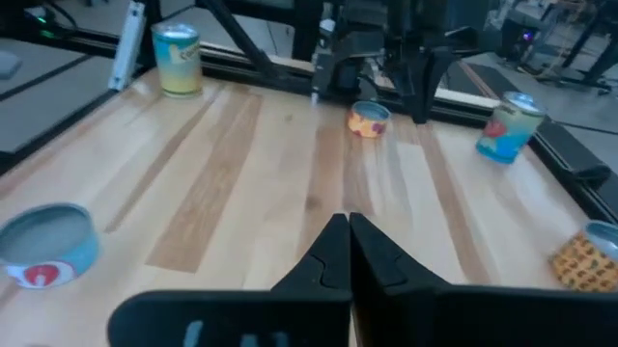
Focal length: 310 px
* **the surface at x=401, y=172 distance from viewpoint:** 46 cm
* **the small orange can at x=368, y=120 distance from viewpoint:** 50 cm
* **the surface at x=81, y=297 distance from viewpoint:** 25 cm
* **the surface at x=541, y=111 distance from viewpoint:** 48 cm
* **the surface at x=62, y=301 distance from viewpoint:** 24 cm
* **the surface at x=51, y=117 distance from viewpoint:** 44 cm
